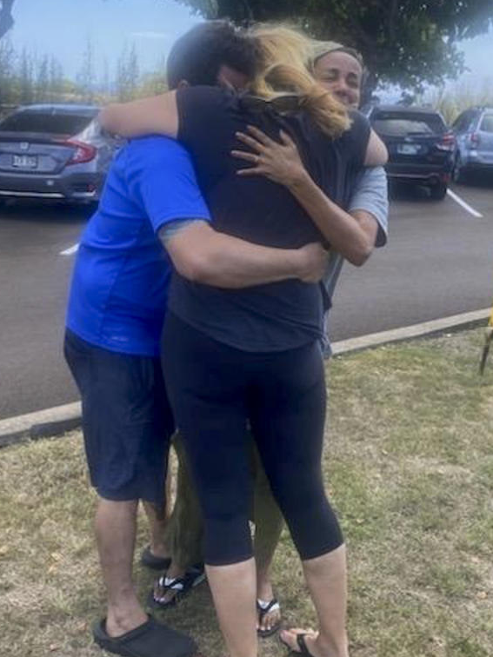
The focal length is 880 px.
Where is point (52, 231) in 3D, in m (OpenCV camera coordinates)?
(-2.35, -1.18, 10.59)

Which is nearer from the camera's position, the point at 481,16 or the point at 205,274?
the point at 205,274

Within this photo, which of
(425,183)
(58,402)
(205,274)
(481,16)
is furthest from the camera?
(481,16)

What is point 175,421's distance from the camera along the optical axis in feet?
8.09

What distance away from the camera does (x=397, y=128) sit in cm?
1551

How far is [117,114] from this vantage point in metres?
2.07

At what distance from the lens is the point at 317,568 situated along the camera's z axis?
8.02 ft

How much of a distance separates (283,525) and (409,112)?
1393 centimetres

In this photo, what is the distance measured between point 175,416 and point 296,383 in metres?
0.33

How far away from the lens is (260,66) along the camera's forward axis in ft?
6.83

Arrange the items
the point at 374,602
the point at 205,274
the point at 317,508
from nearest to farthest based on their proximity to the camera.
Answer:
the point at 205,274 < the point at 317,508 < the point at 374,602

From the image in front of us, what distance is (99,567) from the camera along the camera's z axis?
123 inches

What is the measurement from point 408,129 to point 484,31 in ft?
35.2

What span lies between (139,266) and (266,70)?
636mm

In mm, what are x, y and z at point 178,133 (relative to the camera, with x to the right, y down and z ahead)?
(-155, -445, 1983)

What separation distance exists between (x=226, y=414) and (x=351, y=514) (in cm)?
149

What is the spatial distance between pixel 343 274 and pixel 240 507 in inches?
251

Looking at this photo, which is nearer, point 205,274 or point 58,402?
point 205,274

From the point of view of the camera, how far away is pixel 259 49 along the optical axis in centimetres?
210

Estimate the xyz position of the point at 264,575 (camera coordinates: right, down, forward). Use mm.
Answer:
(59, 801, 2878)

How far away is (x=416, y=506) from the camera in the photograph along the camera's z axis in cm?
359

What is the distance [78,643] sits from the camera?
8.94 ft
